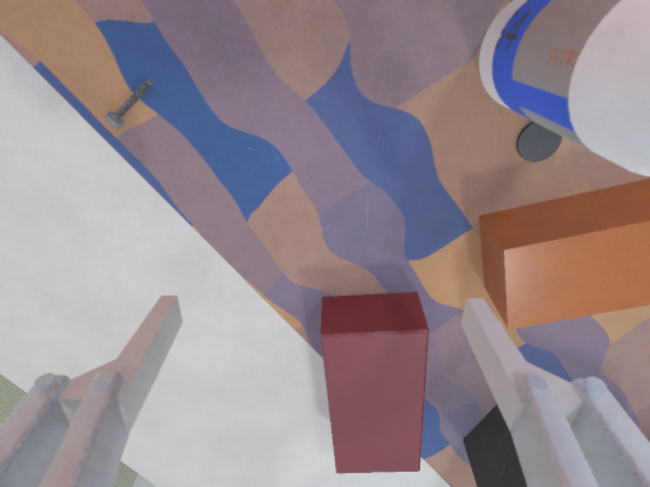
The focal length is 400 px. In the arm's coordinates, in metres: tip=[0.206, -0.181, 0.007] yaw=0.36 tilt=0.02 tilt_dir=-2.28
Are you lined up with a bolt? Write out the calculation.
Bolt: at (125, 108)
Spot straight below the gripper: (325, 230)
Offset right in the image ~ -0.084 m
Offset up in the image ~ 0.057 m
Image right, in the arm's axes = (cos(yaw), sin(yaw)) = (cos(0.36), sin(0.36)) = (0.936, 0.352)
Image up, in the arm's axes = (-sin(yaw), cos(yaw)) = (-0.352, 0.936)
Move = offset right * image right + offset up * image up = -0.084 * (0.936, 0.352) + 0.057 * (-0.352, 0.936) = (-0.099, 0.024) m
Target = tip + move = (0.206, -0.181) + (-0.099, 0.024) = (0.107, -0.157) m
Distance to move = sqrt((-0.099)**2 + 0.024**2) = 0.102 m
Lined up (within 0.02 m)? 0.102 >= 0.02, so no
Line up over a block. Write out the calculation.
Block: at (375, 379)
Spot straight below the gripper: (325, 230)
Offset right in the image ~ 0.026 m
Offset up in the image ~ -0.069 m
Image right, in the arm's axes = (cos(yaw), sin(yaw)) = (cos(0.36), sin(0.36)) = (0.936, 0.352)
Image up, in the arm's axes = (-sin(yaw), cos(yaw)) = (-0.352, 0.936)
Move = offset right * image right + offset up * image up = 0.026 * (0.936, 0.352) + (-0.069) * (-0.352, 0.936) = (0.049, -0.055) m
Target = tip + move = (0.206, -0.181) + (0.049, -0.055) = (0.255, -0.236) m
Distance to move = sqrt(0.049**2 + (-0.055)**2) = 0.074 m
Lined up before moving (within 0.02 m)? 0.074 >= 0.02, so no
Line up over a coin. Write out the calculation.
Coin: at (537, 142)
Spot straight below the gripper: (325, 230)
Offset right in the image ~ 0.090 m
Offset up in the image ~ 0.046 m
Image right, in the arm's axes = (cos(yaw), sin(yaw)) = (cos(0.36), sin(0.36)) = (0.936, 0.352)
Image up, in the arm's axes = (-sin(yaw), cos(yaw)) = (-0.352, 0.936)
Move = offset right * image right + offset up * image up = 0.090 * (0.936, 0.352) + 0.046 * (-0.352, 0.936) = (0.068, 0.075) m
Target = tip + move = (0.206, -0.181) + (0.068, 0.075) = (0.274, -0.106) m
Distance to move = sqrt(0.068**2 + 0.075**2) = 0.101 m
Lined up before moving (within 0.02 m)? 0.101 >= 0.02, so no
